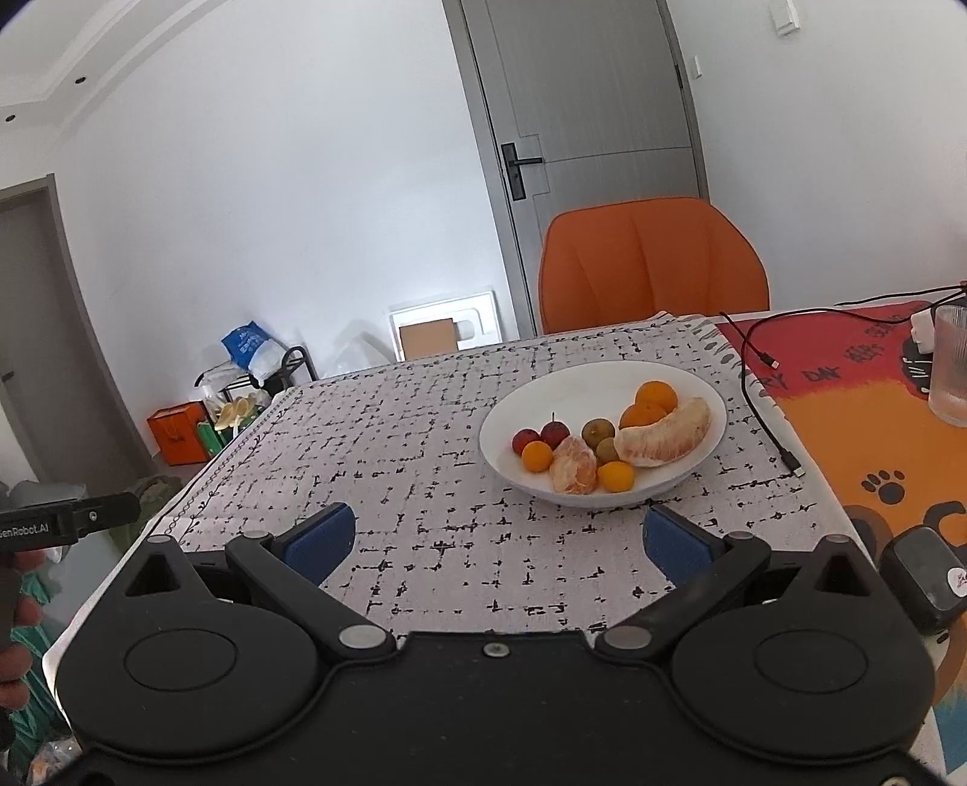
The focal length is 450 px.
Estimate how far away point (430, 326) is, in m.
1.891
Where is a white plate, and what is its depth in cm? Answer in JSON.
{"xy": [589, 391], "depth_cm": 43.7}
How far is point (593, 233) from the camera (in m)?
0.841
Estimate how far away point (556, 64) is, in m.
1.397
